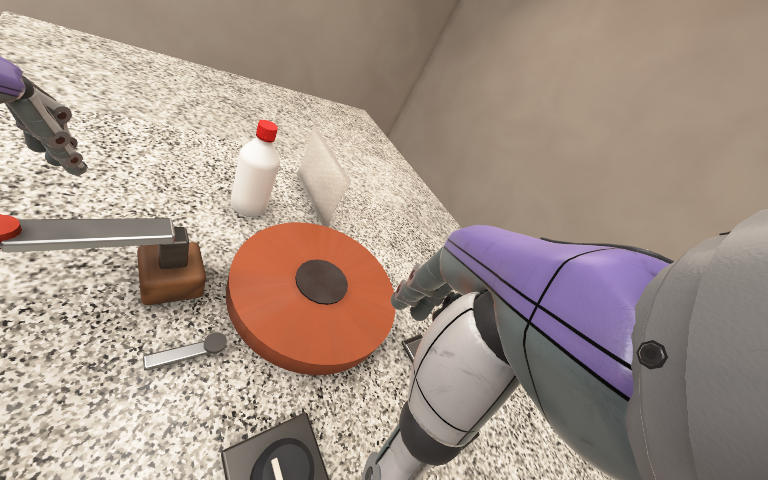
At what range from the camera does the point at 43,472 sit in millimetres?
261

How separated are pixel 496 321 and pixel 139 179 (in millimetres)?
641

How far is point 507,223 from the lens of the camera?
2138 mm

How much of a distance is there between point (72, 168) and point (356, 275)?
384 millimetres

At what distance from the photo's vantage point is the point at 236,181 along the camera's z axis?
0.53 meters

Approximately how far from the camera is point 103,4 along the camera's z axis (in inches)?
58.47

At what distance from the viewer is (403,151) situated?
9.501 ft

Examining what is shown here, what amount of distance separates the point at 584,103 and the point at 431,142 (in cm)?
116.3

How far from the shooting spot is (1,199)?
394mm

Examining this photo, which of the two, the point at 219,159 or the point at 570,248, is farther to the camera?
the point at 219,159

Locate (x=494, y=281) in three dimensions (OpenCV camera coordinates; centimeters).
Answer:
(3.1, 1.2, 8.5)

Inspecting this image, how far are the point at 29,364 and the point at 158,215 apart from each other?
24.7 centimetres

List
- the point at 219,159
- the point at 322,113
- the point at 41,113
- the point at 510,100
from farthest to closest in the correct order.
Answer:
the point at 510,100, the point at 322,113, the point at 219,159, the point at 41,113

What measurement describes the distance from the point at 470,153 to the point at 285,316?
2.22 meters

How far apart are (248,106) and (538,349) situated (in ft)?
3.24

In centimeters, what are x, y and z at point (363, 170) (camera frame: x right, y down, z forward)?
(-6.3, -21.2, 91.1)

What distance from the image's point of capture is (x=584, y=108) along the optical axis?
1.74 metres

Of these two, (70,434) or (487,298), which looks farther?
(70,434)

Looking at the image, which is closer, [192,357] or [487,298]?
[487,298]

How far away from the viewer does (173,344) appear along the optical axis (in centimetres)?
37.1

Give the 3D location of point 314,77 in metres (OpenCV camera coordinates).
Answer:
(-0.523, -1.224, 2.246)

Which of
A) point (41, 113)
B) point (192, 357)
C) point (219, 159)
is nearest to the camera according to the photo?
point (41, 113)

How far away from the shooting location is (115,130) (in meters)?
0.57
